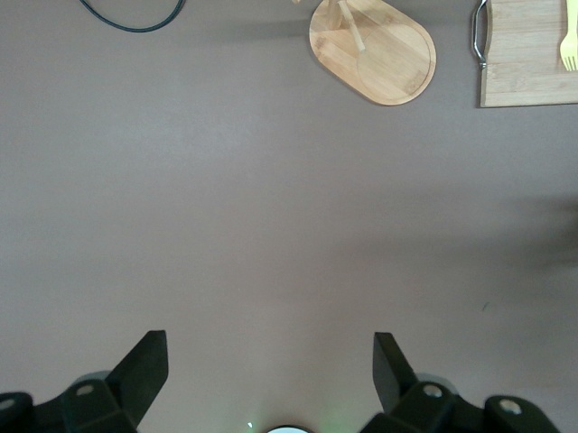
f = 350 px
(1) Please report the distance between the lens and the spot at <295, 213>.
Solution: 0.63 meters
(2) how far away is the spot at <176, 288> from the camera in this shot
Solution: 0.66 meters
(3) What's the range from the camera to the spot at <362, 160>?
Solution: 0.61 meters
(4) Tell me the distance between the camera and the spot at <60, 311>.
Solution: 0.68 meters
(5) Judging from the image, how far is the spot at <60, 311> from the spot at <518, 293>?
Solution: 0.88 meters
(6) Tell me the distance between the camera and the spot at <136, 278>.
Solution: 0.66 meters
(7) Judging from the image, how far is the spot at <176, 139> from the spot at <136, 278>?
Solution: 0.27 meters
